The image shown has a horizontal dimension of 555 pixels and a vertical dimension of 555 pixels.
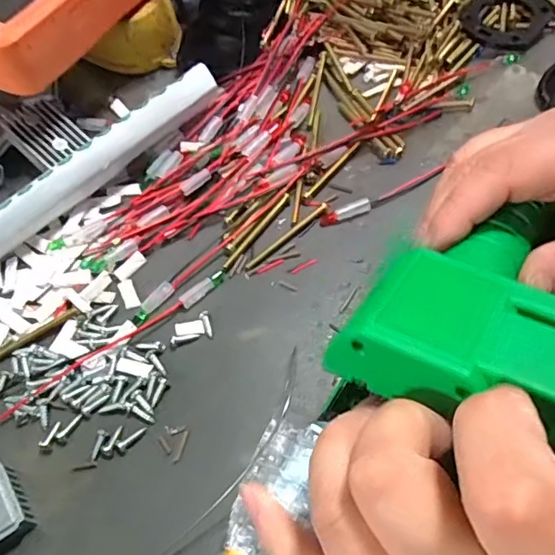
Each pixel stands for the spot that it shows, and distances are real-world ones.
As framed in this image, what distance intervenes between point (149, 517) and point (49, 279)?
13.6 cm

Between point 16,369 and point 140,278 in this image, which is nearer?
point 16,369

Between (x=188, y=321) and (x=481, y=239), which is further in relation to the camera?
(x=188, y=321)

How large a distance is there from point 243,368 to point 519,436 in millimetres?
155

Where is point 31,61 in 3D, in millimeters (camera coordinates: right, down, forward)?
(-127, -109, 298)

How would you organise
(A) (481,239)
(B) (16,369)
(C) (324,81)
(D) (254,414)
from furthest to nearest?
(C) (324,81)
(B) (16,369)
(D) (254,414)
(A) (481,239)

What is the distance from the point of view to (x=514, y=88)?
0.334 m

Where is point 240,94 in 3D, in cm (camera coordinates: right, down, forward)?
(-2.2, -10.9, 34.3)

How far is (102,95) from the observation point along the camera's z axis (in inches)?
14.63

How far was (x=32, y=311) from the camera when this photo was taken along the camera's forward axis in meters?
0.272

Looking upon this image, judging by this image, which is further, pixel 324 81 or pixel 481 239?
pixel 324 81

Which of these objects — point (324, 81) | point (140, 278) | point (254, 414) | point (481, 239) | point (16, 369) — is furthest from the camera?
point (324, 81)

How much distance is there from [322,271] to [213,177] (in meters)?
0.090

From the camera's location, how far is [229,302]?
0.877 ft

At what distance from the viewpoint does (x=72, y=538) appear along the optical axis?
0.690 feet

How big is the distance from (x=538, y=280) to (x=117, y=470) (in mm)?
191

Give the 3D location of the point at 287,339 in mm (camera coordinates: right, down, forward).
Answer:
(5, 31, 252)

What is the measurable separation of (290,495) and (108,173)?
8.32 inches

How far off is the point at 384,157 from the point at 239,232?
0.096m

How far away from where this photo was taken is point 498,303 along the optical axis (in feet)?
0.549

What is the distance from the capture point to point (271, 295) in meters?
0.268

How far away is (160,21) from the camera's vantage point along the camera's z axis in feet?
1.176

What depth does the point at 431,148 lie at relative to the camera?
0.313 metres
